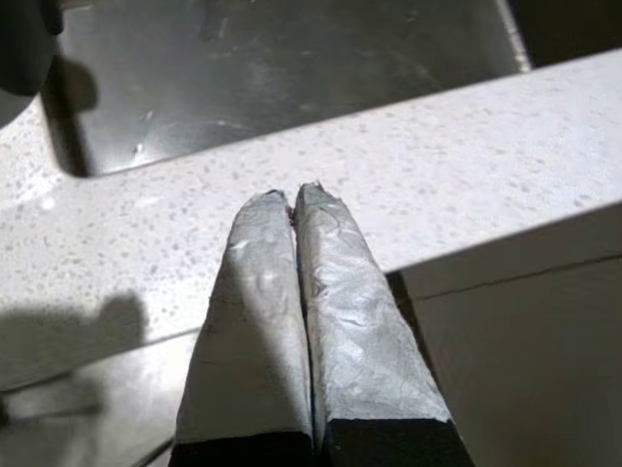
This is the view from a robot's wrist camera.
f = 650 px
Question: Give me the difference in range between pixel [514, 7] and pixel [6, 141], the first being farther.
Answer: 36.9 centimetres

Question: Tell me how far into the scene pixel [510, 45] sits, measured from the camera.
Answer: 72.5 centimetres

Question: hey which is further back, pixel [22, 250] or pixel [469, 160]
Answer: pixel [469, 160]

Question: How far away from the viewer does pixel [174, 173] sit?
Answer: 37.7 centimetres

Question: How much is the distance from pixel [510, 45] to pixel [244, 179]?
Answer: 45.1 centimetres

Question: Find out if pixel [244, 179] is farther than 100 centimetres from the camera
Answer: no

